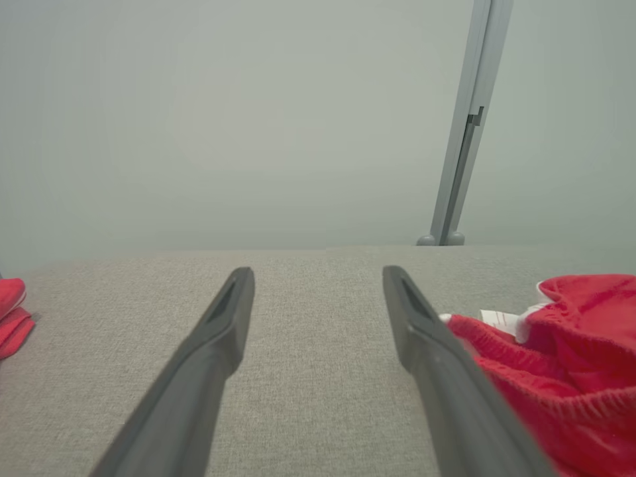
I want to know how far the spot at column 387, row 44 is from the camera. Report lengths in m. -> 0.549
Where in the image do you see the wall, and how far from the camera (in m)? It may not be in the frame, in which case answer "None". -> column 233, row 133, 0.596m
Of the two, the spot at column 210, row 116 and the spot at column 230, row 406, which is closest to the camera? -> spot at column 230, row 406
